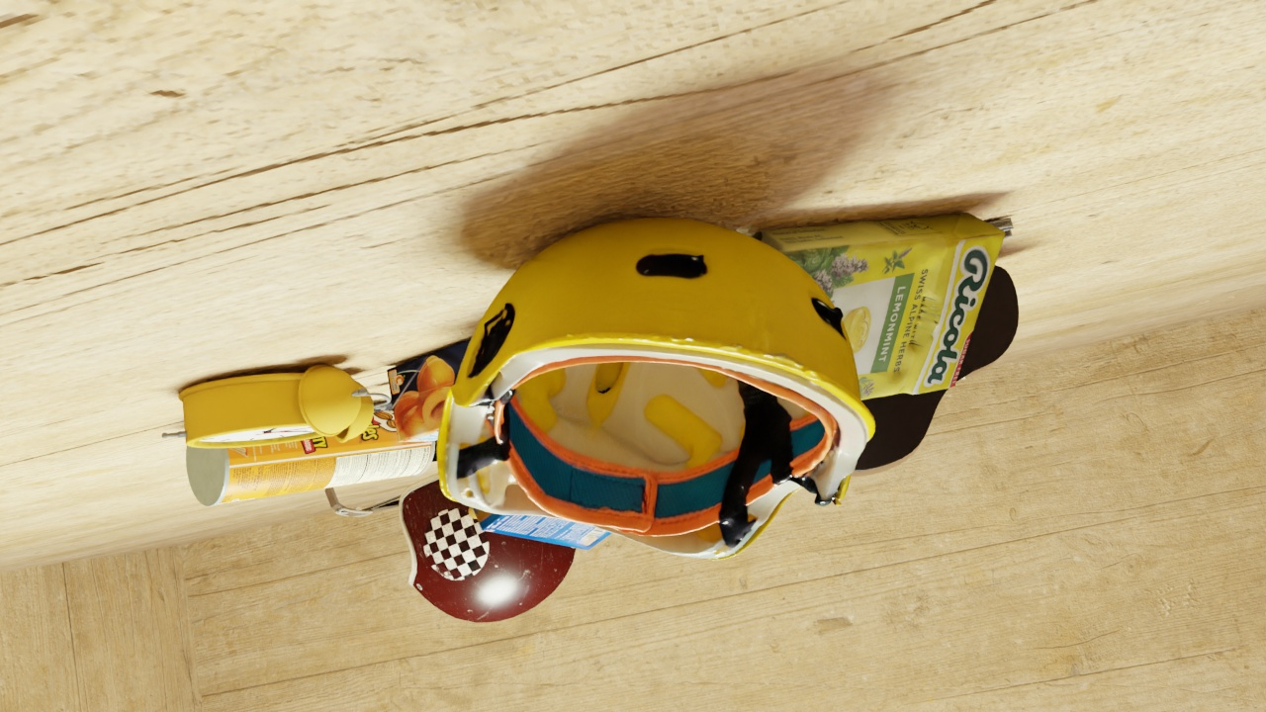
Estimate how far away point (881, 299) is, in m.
0.56
